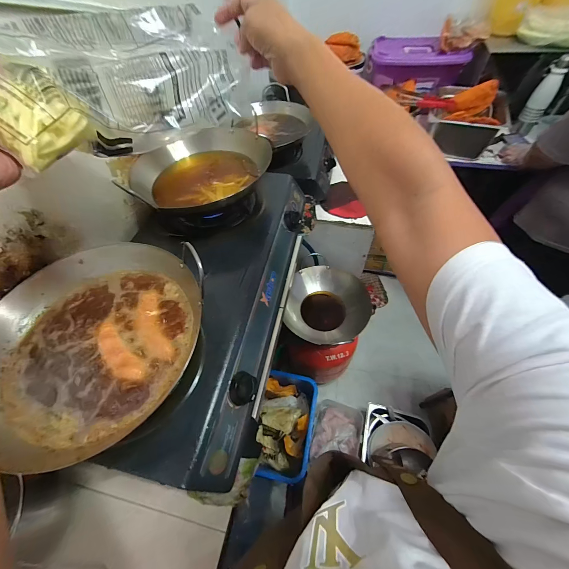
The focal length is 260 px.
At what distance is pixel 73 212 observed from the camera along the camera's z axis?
509 millimetres

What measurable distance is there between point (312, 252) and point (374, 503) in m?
0.808

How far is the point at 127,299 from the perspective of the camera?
438 millimetres

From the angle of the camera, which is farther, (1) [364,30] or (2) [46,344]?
(1) [364,30]

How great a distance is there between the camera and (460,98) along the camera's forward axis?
1.009 meters

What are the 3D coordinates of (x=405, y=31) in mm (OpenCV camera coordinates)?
(723, -1510, 1564)

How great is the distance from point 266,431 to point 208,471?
0.759 meters

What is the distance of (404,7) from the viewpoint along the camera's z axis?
1512 mm

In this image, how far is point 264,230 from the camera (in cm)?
62.8

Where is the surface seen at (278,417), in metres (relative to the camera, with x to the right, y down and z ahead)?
(-0.025, 0.564, 1.113)

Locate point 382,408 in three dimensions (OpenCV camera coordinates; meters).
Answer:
(0.422, 0.530, 1.125)

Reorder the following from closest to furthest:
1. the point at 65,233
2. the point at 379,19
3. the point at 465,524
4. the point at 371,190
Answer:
the point at 465,524, the point at 371,190, the point at 65,233, the point at 379,19

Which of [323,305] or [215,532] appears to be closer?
[215,532]

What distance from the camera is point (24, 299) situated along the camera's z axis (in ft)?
1.353

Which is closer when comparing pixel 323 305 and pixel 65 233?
pixel 65 233

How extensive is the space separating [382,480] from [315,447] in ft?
3.191

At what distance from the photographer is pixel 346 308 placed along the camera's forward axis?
0.977 meters

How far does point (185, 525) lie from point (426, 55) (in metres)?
1.626

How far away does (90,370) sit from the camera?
1.226 feet

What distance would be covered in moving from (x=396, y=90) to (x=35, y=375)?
1349mm

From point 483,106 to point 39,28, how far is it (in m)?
1.330

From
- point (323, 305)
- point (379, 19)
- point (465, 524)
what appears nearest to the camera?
point (465, 524)

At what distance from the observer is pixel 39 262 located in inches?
18.20
